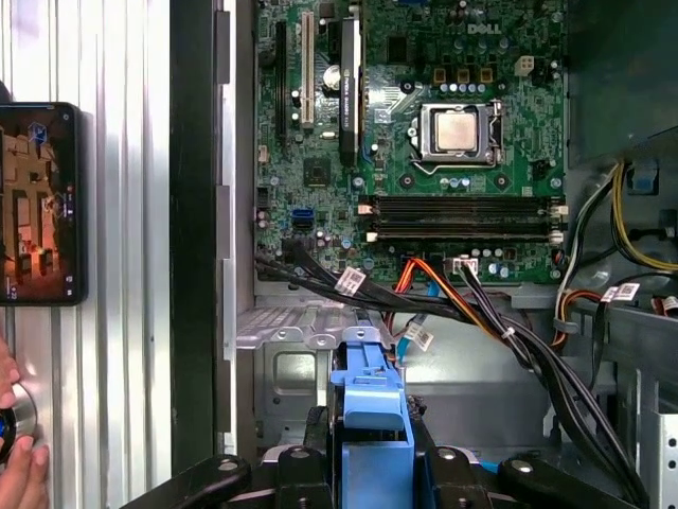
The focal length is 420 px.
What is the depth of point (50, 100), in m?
0.35
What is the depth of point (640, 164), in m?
0.33
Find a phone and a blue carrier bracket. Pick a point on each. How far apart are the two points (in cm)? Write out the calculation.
Phone: pixel (37, 203), depth ≈ 33.9 cm
Blue carrier bracket: pixel (371, 419), depth ≈ 12.0 cm
Gap across the image ≈ 27.2 cm
Depth gap = 33.9 - 12.0 = 21.9 cm
Total distance = √(gap across the image² + depth gap²) = √(27.2² + 21.9²) = 34.9 cm
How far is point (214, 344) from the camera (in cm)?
17.8
